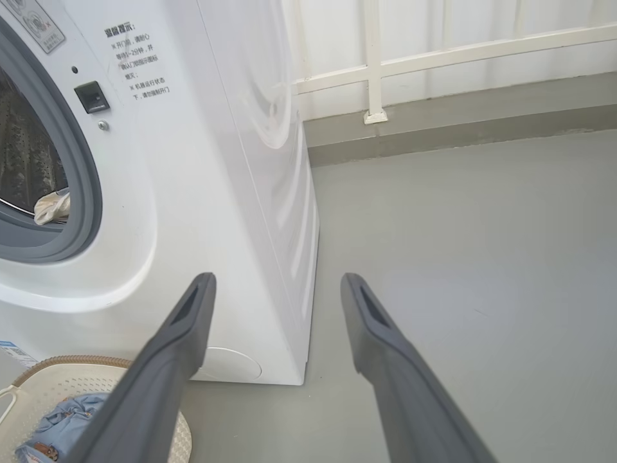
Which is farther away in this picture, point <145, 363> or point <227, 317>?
point <227, 317>
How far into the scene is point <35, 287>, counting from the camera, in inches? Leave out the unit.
15.3
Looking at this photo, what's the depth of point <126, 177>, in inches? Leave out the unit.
10.5
